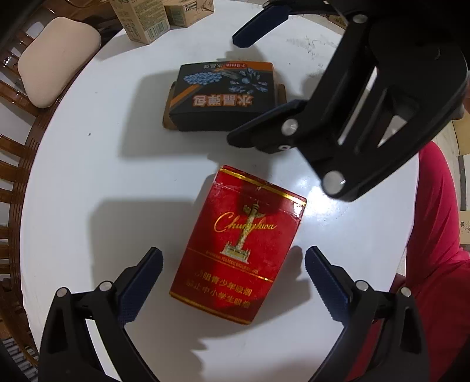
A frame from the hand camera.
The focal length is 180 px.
Grasp planning: width of the red cigarette pack? (in cm) Answer in JSON.

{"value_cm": 5}

Quick one: depth of the red cigarette pack? (in cm) Answer in JSON.

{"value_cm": 10}

